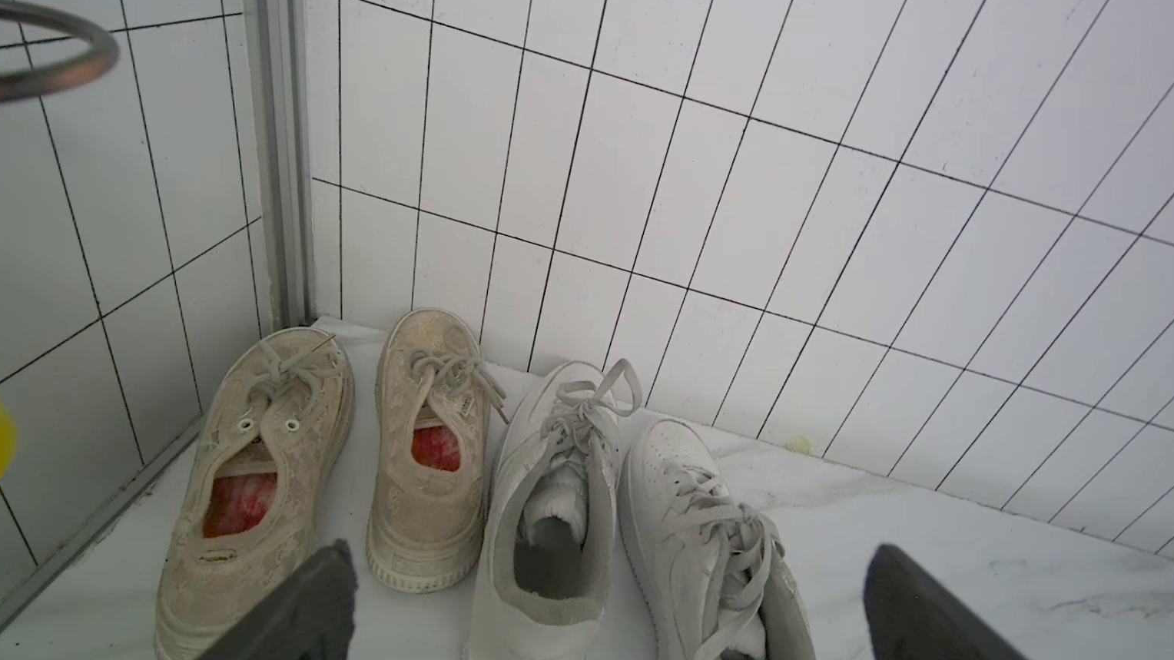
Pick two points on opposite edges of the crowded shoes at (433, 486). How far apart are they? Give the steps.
Actual size ≈ 22.8 cm
Edges: (427, 592), (444, 311)
Size in the image = √((444 - 427)² + (592 - 311)²) = 282 px
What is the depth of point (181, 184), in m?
0.39
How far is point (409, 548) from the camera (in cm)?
32.7
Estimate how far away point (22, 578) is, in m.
0.32
